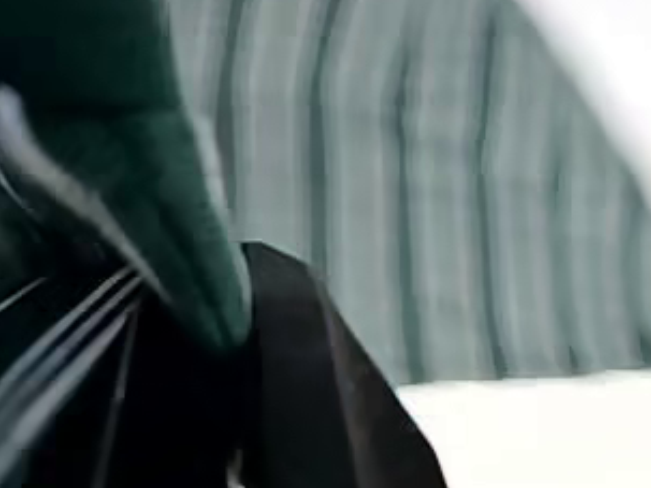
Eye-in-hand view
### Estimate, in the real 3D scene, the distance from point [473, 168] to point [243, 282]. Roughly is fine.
Roughly 0.19 metres.

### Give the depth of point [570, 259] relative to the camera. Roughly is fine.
Roughly 0.27 metres.

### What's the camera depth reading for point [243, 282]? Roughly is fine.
Roughly 0.07 metres.

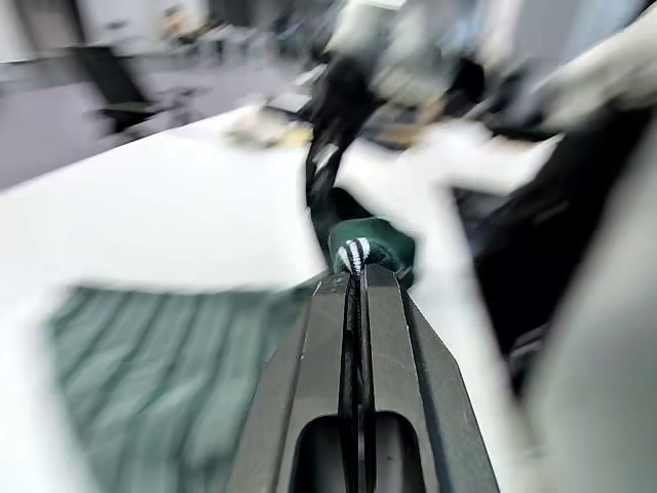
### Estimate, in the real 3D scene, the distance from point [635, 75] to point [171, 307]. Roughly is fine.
Roughly 0.43 metres.

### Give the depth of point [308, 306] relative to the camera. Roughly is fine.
Roughly 0.07 metres.

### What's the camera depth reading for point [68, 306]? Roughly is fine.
Roughly 0.31 metres.

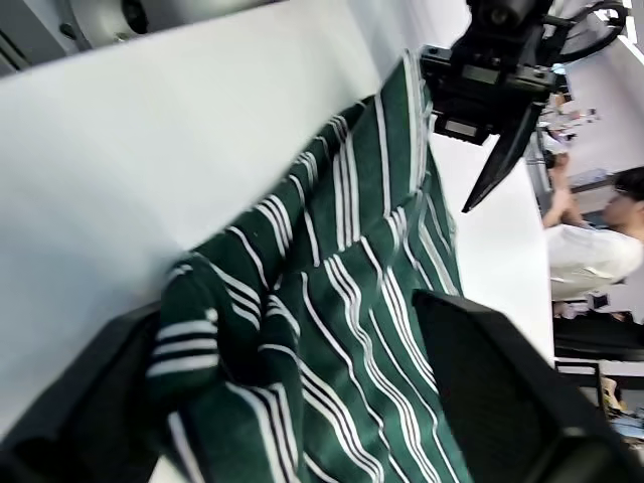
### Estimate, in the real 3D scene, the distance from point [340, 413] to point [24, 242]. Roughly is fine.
Roughly 0.13 metres.

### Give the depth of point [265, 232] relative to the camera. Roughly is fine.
Roughly 0.12 metres.

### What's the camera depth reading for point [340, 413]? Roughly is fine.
Roughly 0.14 metres.

